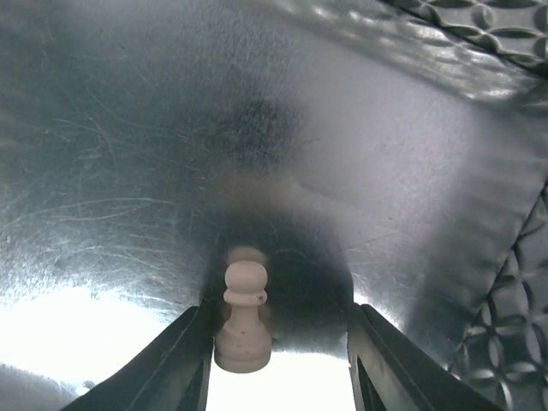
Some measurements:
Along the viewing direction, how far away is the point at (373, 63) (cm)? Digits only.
8.9

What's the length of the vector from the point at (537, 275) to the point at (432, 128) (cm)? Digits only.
4.9

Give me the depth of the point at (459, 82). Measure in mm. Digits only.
91

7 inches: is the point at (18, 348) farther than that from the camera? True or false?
False.

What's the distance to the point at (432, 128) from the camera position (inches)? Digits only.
3.7

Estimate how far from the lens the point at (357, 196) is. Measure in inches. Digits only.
3.7

